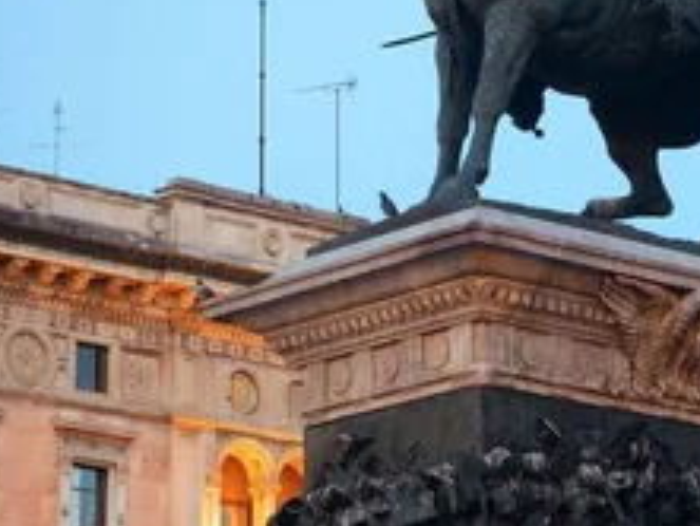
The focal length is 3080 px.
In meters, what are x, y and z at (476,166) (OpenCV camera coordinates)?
(0.66, -0.50, 16.06)

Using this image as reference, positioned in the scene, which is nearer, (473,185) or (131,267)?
(473,185)

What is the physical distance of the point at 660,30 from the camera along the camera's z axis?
1677 centimetres

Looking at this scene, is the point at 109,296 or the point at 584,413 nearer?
the point at 584,413

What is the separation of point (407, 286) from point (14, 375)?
38.2 m

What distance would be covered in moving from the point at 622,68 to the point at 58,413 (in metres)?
37.5

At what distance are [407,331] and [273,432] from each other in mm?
40856

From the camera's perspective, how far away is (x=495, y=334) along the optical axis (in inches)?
605

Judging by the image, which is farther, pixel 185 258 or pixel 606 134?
pixel 185 258

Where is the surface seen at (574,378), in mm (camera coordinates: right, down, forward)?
(1142, 587, 15615)

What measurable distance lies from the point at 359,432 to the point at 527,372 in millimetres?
1045

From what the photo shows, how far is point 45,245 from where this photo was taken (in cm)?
5358

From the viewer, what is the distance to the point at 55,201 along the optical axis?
179ft

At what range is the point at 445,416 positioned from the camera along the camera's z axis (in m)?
15.4

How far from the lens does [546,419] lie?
15.4m

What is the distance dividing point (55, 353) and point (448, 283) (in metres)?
38.9

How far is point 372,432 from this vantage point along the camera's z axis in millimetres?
15881

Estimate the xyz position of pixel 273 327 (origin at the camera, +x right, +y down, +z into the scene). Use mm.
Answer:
(-409, 349, 16607)

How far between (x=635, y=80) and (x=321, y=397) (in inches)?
100

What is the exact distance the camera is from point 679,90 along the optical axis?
57.2 feet

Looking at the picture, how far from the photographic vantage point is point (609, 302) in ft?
51.6
